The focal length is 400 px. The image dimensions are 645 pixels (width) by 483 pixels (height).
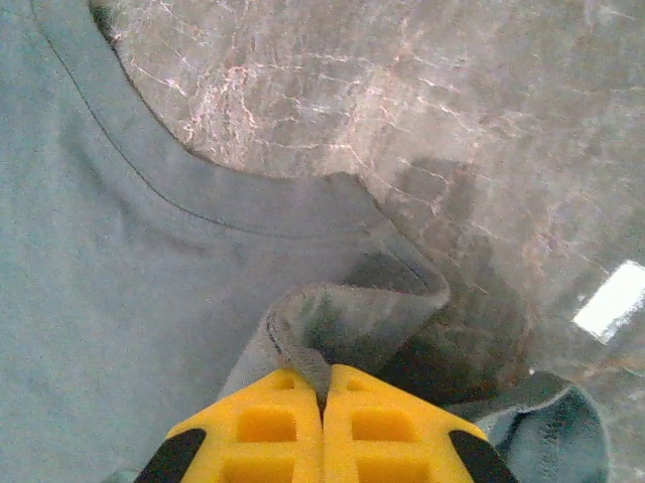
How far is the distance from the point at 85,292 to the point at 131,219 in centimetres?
5.0

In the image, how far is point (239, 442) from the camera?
0.220 feet

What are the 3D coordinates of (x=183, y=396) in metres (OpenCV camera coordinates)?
(-0.072, 0.080, 0.198)

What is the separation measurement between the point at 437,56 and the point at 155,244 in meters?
0.150

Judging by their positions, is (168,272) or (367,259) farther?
(168,272)

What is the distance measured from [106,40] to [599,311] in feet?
0.800

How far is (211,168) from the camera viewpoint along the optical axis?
0.180 metres

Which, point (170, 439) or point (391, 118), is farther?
point (391, 118)

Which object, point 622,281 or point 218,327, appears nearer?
point 622,281

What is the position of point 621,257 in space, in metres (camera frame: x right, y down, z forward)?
(0.108, 0.007, 0.143)

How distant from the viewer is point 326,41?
0.526 feet

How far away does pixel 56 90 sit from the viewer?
0.194 m

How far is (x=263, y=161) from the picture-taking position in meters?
0.174

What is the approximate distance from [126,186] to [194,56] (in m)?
0.070

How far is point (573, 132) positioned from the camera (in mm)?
142

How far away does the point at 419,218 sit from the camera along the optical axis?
160mm

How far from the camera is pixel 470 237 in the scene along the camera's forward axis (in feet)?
0.510
